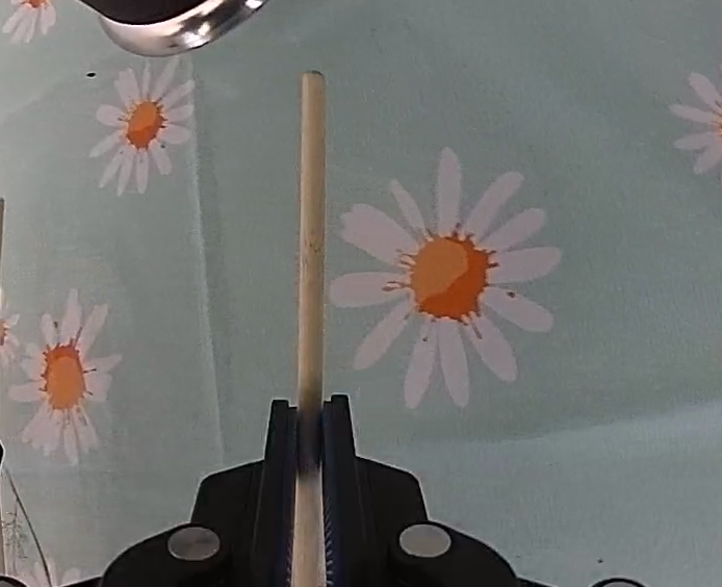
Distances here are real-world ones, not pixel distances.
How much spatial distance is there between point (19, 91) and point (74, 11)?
1.90 inches

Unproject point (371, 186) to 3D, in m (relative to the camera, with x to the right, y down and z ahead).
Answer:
(0.003, -0.031, 0.187)

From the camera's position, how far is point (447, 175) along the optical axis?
0.177m

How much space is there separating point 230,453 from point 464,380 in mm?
79

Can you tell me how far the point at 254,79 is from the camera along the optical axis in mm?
210

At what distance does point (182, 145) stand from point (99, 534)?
150 millimetres

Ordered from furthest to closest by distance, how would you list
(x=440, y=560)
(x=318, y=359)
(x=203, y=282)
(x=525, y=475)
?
(x=203, y=282) > (x=525, y=475) > (x=318, y=359) > (x=440, y=560)

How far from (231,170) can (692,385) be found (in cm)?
15.6

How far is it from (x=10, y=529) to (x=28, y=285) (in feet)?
0.360

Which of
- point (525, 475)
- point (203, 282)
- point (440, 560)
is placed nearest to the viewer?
point (440, 560)

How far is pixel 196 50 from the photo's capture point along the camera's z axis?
223mm

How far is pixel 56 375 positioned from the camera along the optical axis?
0.234 metres

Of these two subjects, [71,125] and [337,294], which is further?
[71,125]

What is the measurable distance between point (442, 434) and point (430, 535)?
0.087m

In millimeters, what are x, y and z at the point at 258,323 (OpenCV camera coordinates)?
(-32, 9, 197)

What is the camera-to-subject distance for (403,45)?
0.187 metres

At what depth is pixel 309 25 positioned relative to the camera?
0.203 metres

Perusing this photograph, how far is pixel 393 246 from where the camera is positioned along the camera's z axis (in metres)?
0.182

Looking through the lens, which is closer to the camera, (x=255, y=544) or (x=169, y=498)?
(x=255, y=544)

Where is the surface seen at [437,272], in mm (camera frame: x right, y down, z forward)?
(21, -6, 176)

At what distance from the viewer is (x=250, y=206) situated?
0.204 meters

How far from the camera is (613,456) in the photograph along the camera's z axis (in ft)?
0.494

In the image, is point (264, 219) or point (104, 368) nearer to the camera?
point (264, 219)
